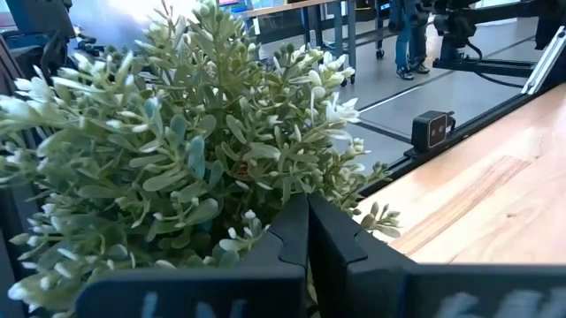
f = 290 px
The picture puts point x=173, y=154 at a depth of 12.0 cm.
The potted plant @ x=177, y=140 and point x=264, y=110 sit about 3.9 cm from each other.
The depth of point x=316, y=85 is 12.6 cm.
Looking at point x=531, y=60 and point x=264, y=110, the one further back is point x=531, y=60.
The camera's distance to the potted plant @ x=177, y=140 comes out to 11.9 cm.
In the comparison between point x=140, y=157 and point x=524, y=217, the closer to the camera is point x=140, y=157.
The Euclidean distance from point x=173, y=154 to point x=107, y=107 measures 3.4 cm.
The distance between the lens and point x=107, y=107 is 11.9 cm.
